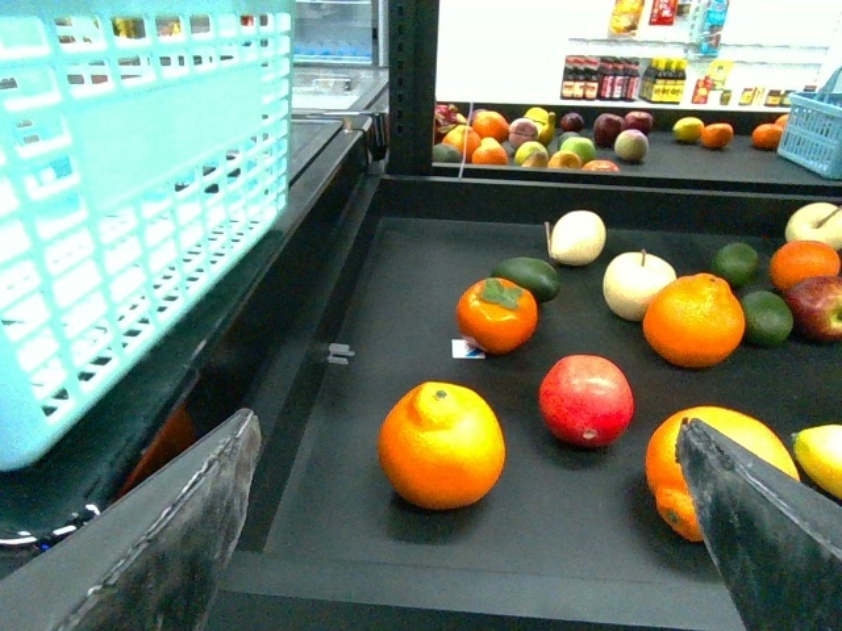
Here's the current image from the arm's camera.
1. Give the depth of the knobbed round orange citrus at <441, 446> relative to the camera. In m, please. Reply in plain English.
The distance between the lens and the knobbed round orange citrus at <441, 446> is 0.391 metres.
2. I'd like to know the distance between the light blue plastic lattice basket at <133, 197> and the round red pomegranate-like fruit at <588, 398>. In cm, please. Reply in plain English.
The distance separating the light blue plastic lattice basket at <133, 197> and the round red pomegranate-like fruit at <588, 398> is roughly 37.5 centimetres.
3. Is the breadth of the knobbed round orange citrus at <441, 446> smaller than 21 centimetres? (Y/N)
Y.
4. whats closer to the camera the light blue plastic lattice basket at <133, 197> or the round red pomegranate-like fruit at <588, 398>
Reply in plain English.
The nearer to the camera, of the light blue plastic lattice basket at <133, 197> and the round red pomegranate-like fruit at <588, 398>, is the light blue plastic lattice basket.
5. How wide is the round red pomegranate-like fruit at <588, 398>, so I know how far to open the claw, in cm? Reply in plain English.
The round red pomegranate-like fruit at <588, 398> measures 8.5 centimetres across.
